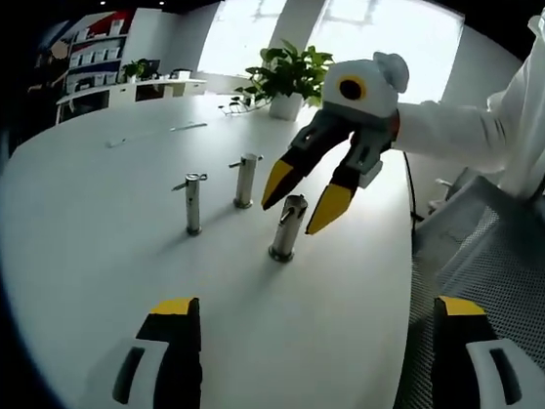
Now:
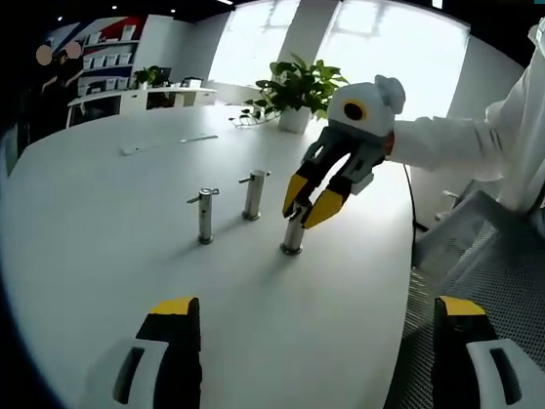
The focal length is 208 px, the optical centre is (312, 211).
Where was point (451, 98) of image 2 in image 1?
[444, 88]
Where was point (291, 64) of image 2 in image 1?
[282, 51]
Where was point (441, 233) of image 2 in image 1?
[439, 222]
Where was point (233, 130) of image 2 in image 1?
[223, 118]
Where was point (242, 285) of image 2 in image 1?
[236, 279]
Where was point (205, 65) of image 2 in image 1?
[194, 56]
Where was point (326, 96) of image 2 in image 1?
[318, 82]
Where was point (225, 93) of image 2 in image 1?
[214, 83]
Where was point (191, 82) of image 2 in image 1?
[180, 73]
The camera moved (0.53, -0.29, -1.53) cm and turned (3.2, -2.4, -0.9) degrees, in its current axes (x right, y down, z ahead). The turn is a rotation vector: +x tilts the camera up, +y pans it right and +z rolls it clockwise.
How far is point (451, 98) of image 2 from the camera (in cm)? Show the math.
Match in image 1: (444, 88)
Lens distortion: too large to triangulate
Estimated depth ≈ 175.6 cm
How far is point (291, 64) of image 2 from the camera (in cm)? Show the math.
Match in image 1: (282, 51)
Lens distortion: too large to triangulate
Estimated depth ≈ 70.9 cm
